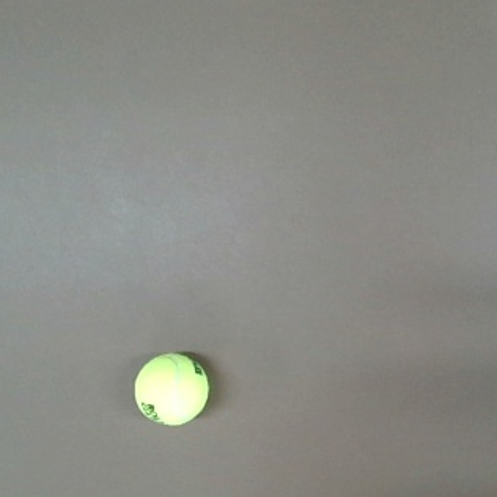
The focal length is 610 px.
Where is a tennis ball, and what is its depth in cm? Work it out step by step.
Position in the image: (170, 387)
Edges: (136, 389), (208, 389)
Span in pixels = 208 - 136 = 72 px
Physical span: about 6.6 cm
Depth = focal length * physical span / span in pixels = 610 * 6.6 / 72 = 55.9 cm
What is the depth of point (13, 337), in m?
0.607
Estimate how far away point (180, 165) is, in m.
0.587
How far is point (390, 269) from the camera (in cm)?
59.9
